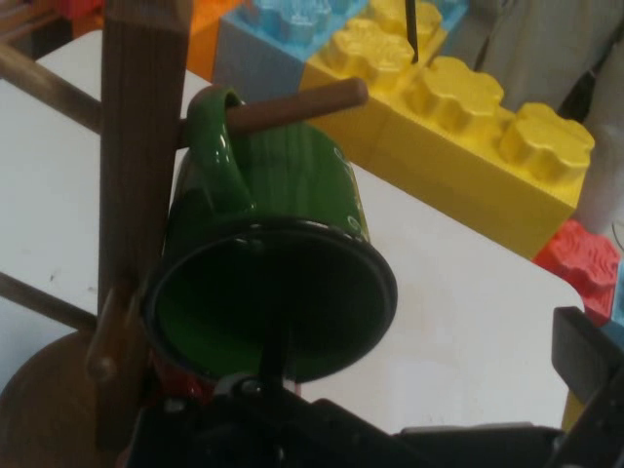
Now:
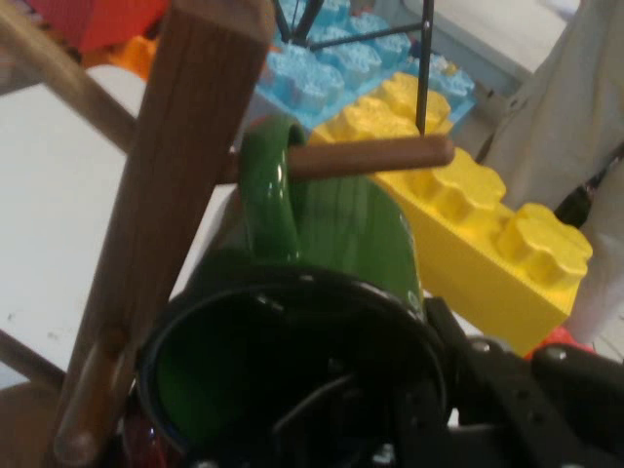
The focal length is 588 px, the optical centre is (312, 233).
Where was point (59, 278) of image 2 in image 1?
[84, 239]
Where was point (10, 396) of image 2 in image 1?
[58, 345]
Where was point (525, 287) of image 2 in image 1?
[529, 186]
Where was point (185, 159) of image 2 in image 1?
[145, 132]
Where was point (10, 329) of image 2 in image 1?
[52, 289]
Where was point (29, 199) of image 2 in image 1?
[44, 172]
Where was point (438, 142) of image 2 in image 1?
[352, 85]
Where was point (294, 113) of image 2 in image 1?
[286, 47]
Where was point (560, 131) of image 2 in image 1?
[553, 24]
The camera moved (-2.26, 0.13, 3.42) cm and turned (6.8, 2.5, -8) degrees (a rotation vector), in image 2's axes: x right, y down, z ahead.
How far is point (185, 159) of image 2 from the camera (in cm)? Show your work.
Same point in image 1: (145, 132)
Lens distortion: small
Corrected for the turn = (145, 132) rotated by (-6.8, -2.5, 8) degrees = (131, 178)
Disparity in x = 131 − 185 = -54 px
Pixels from centre = 131 − 312 = -181 px
Depth = (focal length × move right − pixels from centre × move ahead) / disparity = (588 × (-2.26) − (-181) × 3.42) / (-54) = (-1328.88 − (-619.02)) / (-54) = -709.86 / (-54) = 13.1 cm
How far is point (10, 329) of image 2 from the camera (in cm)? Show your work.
Same point in image 1: (52, 289)
Lens distortion: small
Corrected for the turn = (52, 289) rotated by (-6.8, -2.5, 8) degrees = (6, 322)
Disparity in y = 322 − 329 = -7 px, too small to triangulate
Depth by eye ≈ 37.2 cm
